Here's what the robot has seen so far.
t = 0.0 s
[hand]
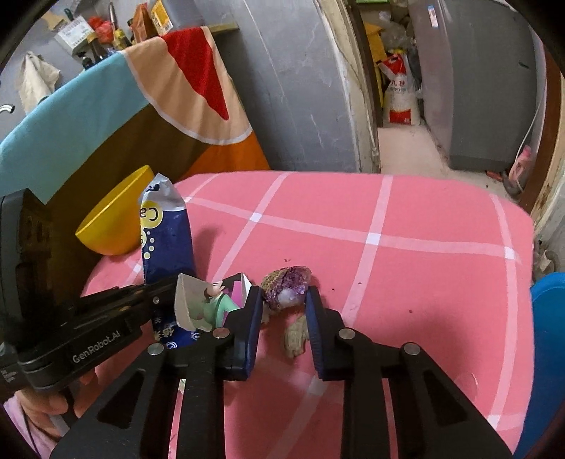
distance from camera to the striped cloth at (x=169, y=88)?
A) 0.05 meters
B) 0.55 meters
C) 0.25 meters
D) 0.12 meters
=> C)
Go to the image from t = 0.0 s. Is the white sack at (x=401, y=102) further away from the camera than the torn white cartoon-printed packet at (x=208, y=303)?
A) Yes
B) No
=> A)
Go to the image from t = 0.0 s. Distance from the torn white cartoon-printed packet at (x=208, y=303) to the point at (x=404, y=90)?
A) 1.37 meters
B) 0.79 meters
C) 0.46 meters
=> A)
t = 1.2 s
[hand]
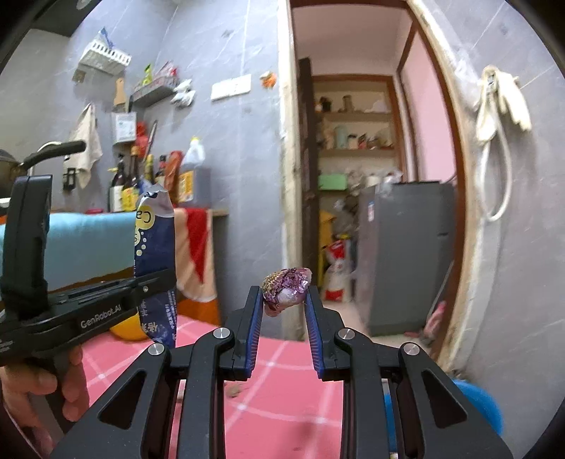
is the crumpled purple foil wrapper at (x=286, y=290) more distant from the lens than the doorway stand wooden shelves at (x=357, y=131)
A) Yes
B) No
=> B)
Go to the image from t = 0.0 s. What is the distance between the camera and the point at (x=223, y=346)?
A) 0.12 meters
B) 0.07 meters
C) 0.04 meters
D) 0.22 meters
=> B)
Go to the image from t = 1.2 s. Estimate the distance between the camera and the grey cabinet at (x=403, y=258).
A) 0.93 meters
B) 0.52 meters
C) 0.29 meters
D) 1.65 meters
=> A)
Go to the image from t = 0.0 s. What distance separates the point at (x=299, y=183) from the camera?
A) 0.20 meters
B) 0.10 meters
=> A)
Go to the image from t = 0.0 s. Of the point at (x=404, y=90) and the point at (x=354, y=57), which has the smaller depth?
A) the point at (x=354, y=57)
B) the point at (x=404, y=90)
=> A)
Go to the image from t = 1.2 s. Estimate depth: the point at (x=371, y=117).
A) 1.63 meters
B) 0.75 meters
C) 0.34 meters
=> A)
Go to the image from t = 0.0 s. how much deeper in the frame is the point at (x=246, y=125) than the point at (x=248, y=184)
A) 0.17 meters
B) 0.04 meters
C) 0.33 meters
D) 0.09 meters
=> A)
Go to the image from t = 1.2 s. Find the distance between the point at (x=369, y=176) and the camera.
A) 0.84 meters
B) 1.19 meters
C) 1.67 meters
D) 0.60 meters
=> C)
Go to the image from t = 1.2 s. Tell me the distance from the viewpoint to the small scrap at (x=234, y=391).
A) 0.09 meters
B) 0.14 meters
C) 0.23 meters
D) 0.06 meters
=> C)
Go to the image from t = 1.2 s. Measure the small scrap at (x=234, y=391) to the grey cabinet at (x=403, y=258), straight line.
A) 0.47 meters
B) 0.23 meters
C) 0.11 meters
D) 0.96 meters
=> D)
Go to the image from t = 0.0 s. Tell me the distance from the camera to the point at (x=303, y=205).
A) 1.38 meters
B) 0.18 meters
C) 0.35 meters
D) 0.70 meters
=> B)
